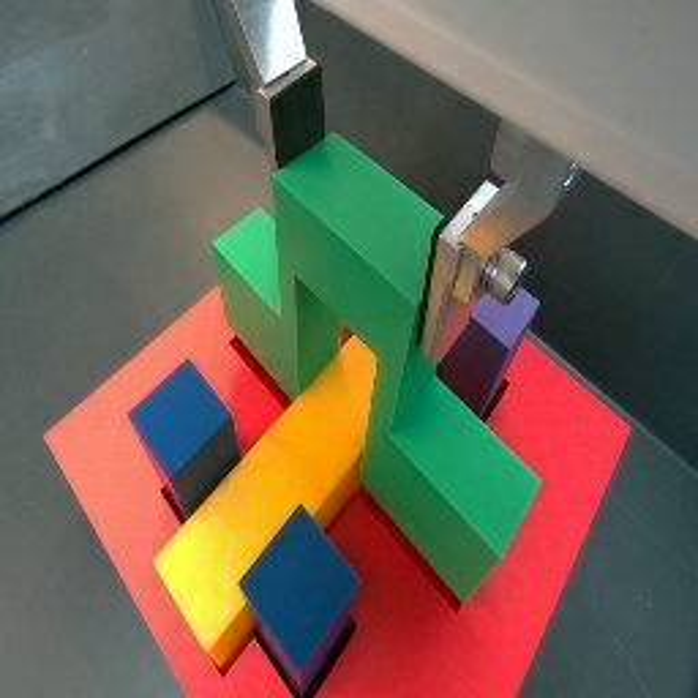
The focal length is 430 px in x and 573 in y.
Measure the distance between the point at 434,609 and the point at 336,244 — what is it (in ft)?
0.441

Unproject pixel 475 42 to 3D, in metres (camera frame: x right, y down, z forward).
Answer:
(0.022, -0.038, 0.070)

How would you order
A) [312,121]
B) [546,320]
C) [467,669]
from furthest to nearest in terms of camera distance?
1. [546,320]
2. [467,669]
3. [312,121]

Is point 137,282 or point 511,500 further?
point 137,282

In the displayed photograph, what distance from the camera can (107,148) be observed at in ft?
1.319

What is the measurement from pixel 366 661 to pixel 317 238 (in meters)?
0.136

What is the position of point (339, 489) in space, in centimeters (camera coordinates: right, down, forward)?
(-0.1, 4.8, 19.5)

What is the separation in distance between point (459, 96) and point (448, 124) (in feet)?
0.058

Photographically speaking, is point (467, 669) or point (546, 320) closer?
point (467, 669)

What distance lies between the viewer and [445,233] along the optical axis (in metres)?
0.106

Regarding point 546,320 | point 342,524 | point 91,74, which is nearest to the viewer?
point 342,524

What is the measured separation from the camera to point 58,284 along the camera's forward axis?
1.095 ft

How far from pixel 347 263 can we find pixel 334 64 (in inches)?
11.79

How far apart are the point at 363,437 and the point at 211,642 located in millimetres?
88

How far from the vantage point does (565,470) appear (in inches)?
8.90

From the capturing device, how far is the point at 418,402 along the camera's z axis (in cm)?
17.3

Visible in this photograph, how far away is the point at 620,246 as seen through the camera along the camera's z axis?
27.6 cm

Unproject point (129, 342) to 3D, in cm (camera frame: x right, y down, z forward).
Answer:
(-15.7, -0.3, 31.3)

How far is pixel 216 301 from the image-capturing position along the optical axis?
0.875ft

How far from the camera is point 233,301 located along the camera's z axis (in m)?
0.224

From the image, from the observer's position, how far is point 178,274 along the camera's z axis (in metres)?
0.345

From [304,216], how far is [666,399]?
0.281m

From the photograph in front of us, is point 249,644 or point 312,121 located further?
point 249,644
